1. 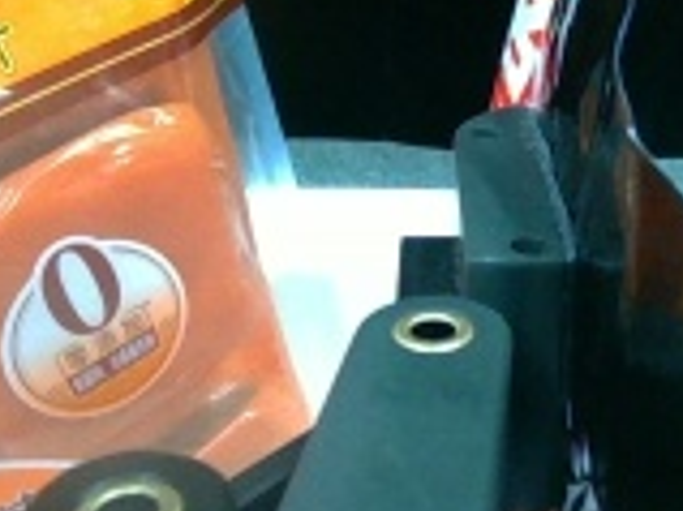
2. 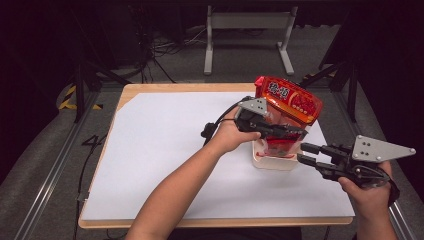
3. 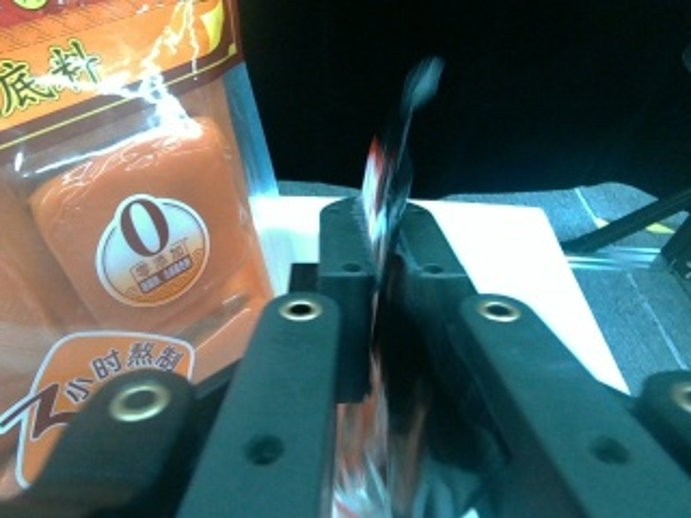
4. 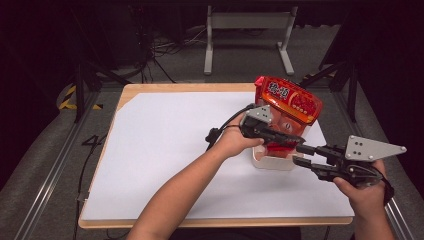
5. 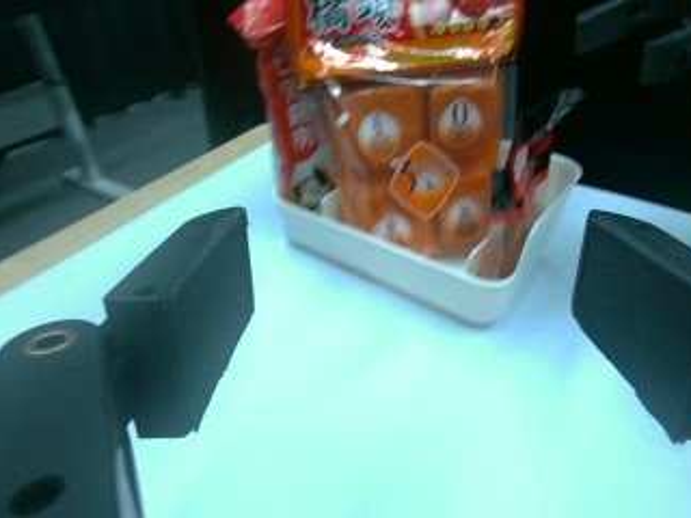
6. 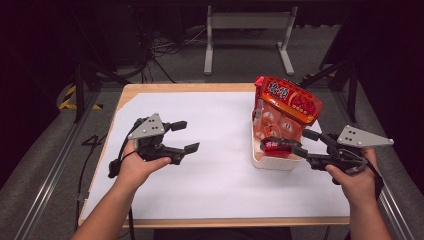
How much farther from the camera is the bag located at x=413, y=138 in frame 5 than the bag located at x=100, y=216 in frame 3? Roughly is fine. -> 0.23 m.
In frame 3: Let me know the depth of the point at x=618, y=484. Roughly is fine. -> Roughly 0.05 m.
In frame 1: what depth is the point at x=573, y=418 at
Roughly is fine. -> Roughly 0.09 m.
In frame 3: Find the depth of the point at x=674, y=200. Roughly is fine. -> Roughly 1.11 m.
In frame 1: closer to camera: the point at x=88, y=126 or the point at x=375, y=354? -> The point at x=375, y=354.
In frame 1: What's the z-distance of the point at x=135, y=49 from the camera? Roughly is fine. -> Roughly 0.17 m.
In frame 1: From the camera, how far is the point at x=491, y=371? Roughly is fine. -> Roughly 0.07 m.
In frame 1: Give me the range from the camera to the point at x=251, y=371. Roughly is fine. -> Roughly 0.22 m.
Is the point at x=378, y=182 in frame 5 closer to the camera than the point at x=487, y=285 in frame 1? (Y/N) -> N.
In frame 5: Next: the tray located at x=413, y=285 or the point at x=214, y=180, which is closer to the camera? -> The tray located at x=413, y=285.
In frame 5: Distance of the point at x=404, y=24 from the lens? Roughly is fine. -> Roughly 0.34 m.
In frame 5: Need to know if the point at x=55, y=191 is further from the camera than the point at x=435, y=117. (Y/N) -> Y.
